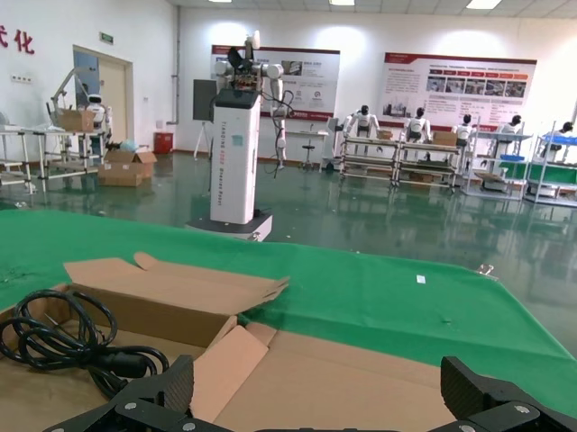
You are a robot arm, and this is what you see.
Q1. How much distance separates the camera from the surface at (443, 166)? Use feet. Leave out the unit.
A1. 19

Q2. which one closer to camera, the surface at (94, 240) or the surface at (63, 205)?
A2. surface at (94, 240)

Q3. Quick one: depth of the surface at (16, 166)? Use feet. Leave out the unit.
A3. 14

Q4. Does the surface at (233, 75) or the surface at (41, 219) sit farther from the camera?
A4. surface at (233, 75)

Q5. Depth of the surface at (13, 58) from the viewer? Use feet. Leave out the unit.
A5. 15

